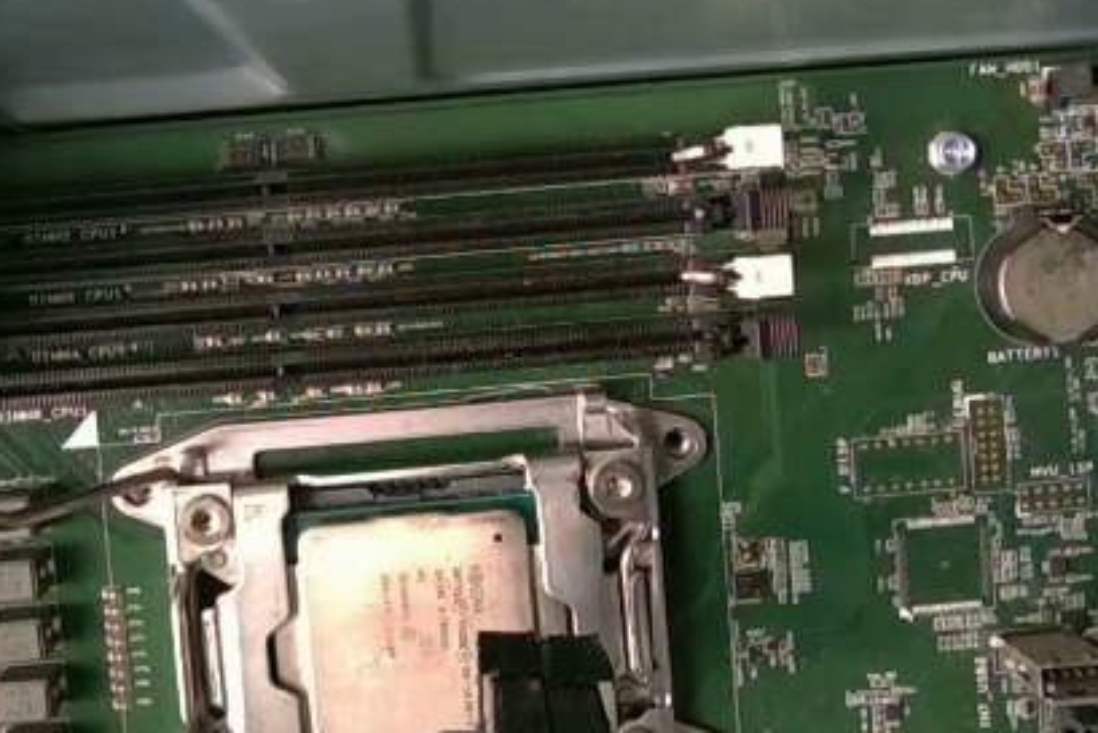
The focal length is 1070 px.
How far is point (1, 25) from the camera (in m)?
0.13
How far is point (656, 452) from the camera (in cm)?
18.3
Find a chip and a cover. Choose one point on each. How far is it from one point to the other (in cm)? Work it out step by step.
Chip: at (406, 608), depth ≈ 17.6 cm
Cover: at (578, 573), depth ≈ 17.7 cm
Gap across the image ≈ 2.9 cm
Depth gap = 17.7 − 17.6 = 0.1 cm
Total distance = √(gap across the image² + depth gap²) = √(2.9² + 0.1²) = 2.9 cm
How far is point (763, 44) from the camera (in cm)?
16.8
